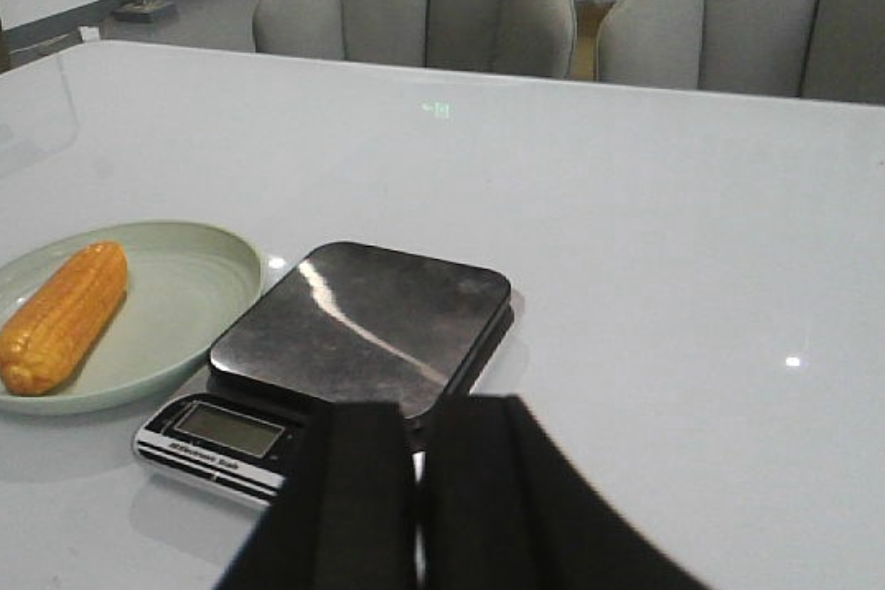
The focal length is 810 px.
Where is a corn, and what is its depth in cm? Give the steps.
Location: (43, 343)
Opposite edges: (37, 290), (91, 345)
Size in the image = sqrt((91 - 37)**2 + (345 - 290)**2) = 77 px
Real size ~ 4.6 cm
Depth = focal length * real size / size in the image = 810 * 4.6 / 77 = 48.4 cm
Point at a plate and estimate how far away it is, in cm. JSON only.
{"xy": [196, 274], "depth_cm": 56.5}
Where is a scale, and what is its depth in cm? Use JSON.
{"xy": [365, 323], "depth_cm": 45.2}
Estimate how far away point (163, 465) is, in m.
0.390
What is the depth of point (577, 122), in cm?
79.0
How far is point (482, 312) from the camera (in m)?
0.453
